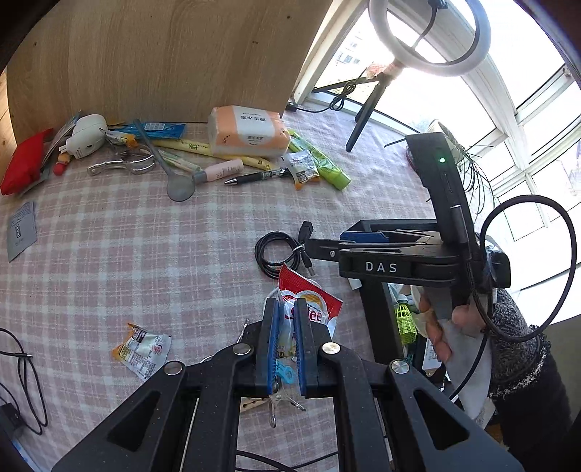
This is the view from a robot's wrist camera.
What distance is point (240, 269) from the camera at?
I'd estimate 25.4 centimeters.
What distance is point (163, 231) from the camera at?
I'd estimate 23.3 centimeters.
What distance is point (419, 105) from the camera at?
I'd estimate 50.3 centimeters.
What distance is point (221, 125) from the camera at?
I'd estimate 25.3 centimeters.
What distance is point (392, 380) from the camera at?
I'd estimate 5.8 centimeters.
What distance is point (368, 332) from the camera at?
I'd estimate 28.8 centimeters.
